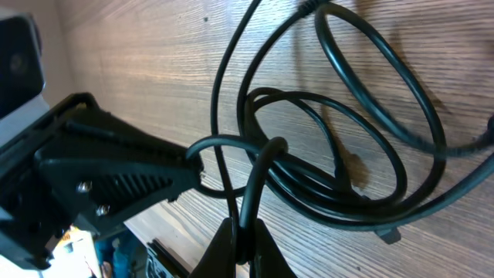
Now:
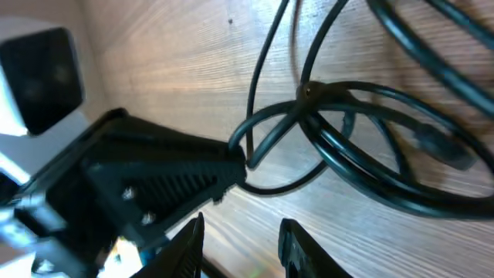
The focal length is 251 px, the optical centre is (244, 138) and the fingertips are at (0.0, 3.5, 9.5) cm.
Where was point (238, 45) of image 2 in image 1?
[212, 42]
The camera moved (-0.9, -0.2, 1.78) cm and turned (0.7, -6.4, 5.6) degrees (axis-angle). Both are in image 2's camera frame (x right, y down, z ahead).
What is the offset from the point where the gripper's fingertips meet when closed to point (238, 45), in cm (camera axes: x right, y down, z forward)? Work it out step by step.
Same point in image 1: (212, 42)
Lens distortion: small
Corrected for the turn = (212, 42) rotated by (-0.7, 6.4, -5.6) degrees = (231, 49)
Parallax in x = 231 - 238 = -7 px, too small to triangulate
Estimated depth ≈ 26.3 cm
Right of the camera = (x - centre x) × depth / focal length = (238 - 244) × 26.3 / 251 = -0.6 cm
Down from the camera = (y - centre y) × depth / focal length = (45 - 138) × 26.3 / 251 = -9.7 cm
Offset = (right, down, depth) - fingertips = (-0.6, -9.7, 26.3) - (0.0, 3.5, 9.5) = (-0.6, -13.2, 16.8) cm
Would closing now pinch that exact spot? no
